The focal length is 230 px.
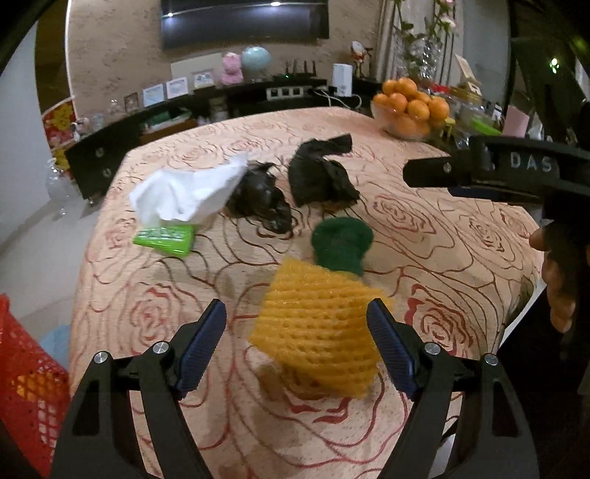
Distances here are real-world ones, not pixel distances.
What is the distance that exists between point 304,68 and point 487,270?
172.9 cm

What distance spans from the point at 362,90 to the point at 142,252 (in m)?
1.808

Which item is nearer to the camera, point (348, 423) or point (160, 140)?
point (348, 423)

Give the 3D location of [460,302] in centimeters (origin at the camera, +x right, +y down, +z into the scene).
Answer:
(13.9, 4.8, 15.0)

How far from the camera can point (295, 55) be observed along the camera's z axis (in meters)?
1.334

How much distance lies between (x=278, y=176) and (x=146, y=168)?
0.272 m

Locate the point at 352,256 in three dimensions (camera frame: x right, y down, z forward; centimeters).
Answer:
(3.8, 0.7, 15.1)

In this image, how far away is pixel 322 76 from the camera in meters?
1.538

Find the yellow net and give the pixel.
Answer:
(319, 332)

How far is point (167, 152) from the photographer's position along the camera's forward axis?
397mm

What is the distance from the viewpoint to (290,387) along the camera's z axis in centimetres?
11.7

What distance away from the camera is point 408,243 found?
0.201m

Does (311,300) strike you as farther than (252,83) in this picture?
No

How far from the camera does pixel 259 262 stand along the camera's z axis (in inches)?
7.37

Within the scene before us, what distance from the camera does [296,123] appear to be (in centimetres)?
48.7

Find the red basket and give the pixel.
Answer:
(26, 383)

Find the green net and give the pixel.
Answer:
(341, 243)

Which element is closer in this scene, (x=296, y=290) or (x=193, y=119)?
(x=296, y=290)

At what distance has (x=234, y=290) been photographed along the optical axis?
0.168 m

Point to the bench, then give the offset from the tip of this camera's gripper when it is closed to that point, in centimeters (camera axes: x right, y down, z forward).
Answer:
(461, 240), offset (18.3, -4.1, 7.3)

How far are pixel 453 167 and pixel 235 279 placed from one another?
0.549 ft
